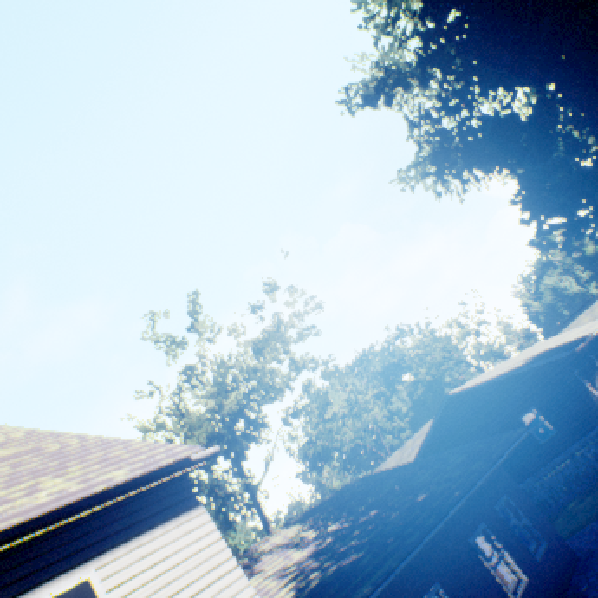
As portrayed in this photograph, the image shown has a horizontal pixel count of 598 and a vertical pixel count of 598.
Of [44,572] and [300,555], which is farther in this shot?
[300,555]

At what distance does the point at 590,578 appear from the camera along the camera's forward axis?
13410 mm

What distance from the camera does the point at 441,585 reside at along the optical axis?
11409mm

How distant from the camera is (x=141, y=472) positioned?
904 cm

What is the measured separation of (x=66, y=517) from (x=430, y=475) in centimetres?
1013

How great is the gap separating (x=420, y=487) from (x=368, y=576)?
17.4 feet

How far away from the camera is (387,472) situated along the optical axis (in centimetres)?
1863

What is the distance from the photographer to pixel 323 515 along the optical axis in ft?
52.1

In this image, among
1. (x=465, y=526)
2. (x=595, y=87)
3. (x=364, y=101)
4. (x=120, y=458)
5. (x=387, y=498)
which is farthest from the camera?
(x=364, y=101)

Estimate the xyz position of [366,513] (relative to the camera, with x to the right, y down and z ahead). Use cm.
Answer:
(174, 529, 1379)

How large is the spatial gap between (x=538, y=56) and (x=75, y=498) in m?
28.0

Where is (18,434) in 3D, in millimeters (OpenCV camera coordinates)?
(-6237, 3010, 13049)

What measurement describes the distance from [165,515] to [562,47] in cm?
2462

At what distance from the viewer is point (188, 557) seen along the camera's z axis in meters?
8.73

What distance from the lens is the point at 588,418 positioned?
83.8ft

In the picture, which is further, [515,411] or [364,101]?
[364,101]

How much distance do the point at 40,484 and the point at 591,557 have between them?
45.1 feet

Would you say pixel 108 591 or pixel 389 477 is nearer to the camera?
pixel 108 591

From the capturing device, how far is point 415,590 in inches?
429

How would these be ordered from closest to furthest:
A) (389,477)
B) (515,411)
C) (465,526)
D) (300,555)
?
(300,555)
(465,526)
(389,477)
(515,411)

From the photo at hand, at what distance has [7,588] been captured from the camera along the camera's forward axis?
714 cm

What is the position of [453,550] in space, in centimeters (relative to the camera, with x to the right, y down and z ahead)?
(352, 562, 1240)

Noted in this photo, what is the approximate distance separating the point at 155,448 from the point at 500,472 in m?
10.5
